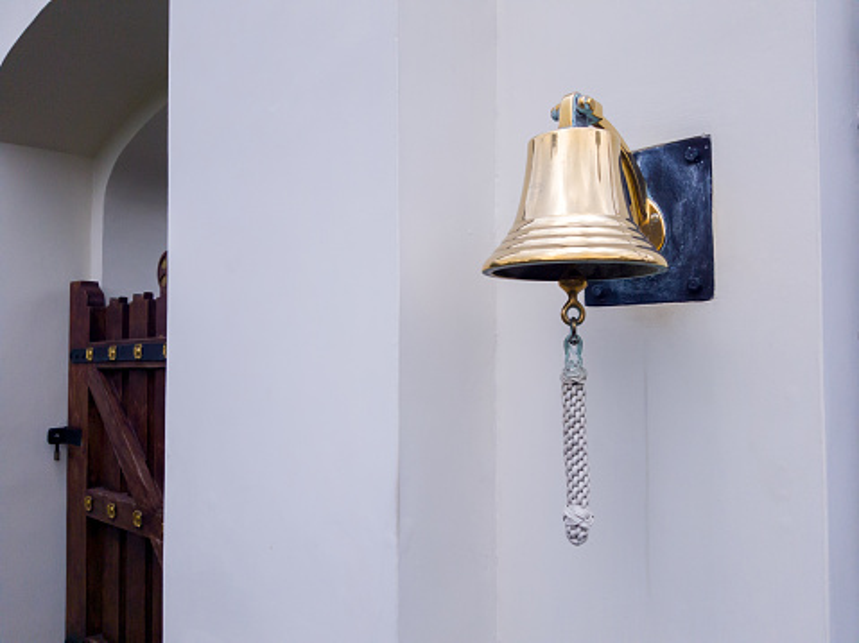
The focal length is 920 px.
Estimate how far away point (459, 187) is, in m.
1.259
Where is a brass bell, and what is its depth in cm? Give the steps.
Location: (581, 206)
Endpoints: (572, 278), (592, 99)
Apparent size = √((592 − 572)² + (278 − 99)²) = 180 px
Actual size ≈ 20.0 cm
Depth = focal length × actual size / apparent size = 920 × 20.0 / 180 = 102.2 cm
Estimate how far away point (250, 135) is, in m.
1.404
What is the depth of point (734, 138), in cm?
104.7
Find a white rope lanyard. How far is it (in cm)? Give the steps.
Location: (576, 443)
Endpoints: (571, 330), (578, 543)
Apparent size = √((578 − 571)² + (543 − 330)²) = 213 px
Actual size ≈ 23.9 cm
Depth = focal length × actual size / apparent size = 920 × 23.9 / 213 = 103.2 cm
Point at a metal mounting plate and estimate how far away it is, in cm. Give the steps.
Location: (682, 228)
Endpoints: (653, 303), (696, 137)
Apparent size = √((696 − 653)² + (303 − 137)²) = 171 px
Actual size ≈ 20.3 cm
Depth = focal length × actual size / apparent size = 920 × 20.3 / 171 = 109.2 cm
